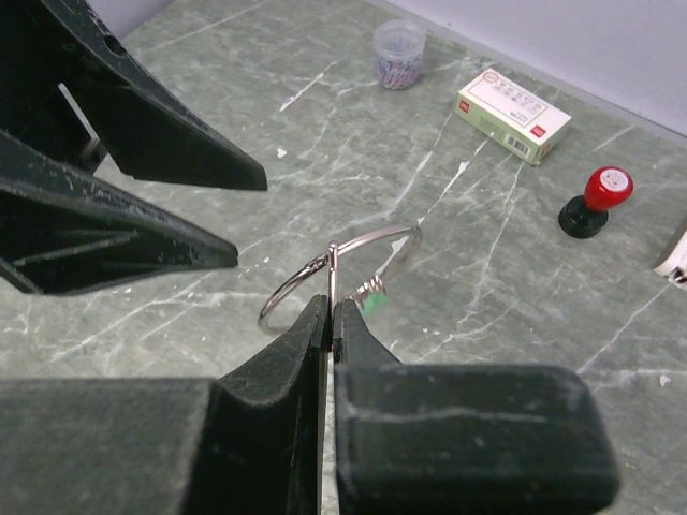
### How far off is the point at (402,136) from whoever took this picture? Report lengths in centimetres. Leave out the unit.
48.9

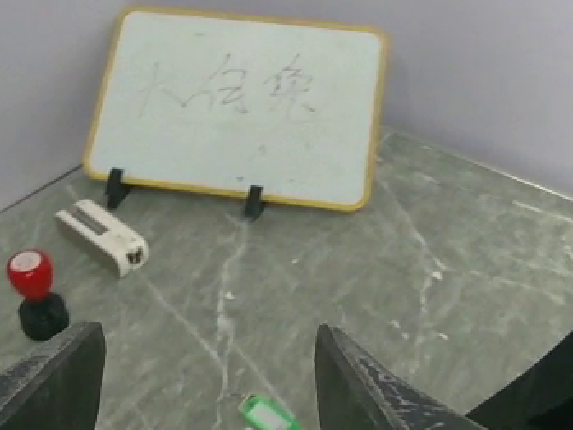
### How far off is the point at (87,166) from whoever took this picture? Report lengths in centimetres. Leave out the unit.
66.7

